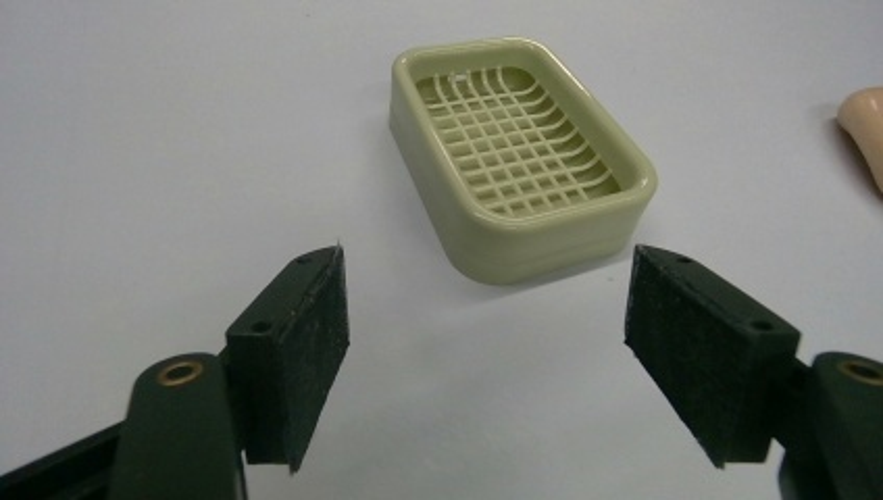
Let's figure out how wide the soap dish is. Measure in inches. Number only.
3.5
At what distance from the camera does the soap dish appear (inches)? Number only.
8.1
